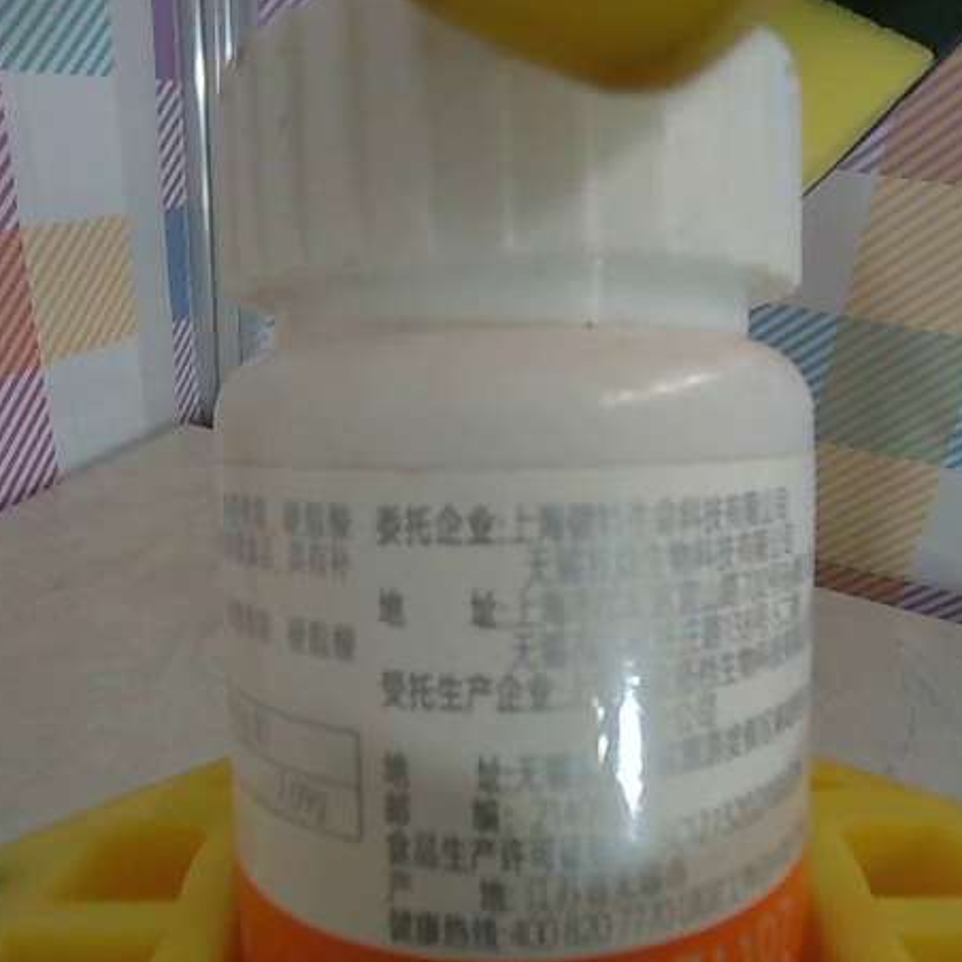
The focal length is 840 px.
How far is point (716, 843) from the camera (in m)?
0.052
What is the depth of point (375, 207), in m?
0.050
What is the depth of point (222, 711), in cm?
38.4
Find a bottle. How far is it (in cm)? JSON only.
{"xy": [518, 456], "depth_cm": 4.7}
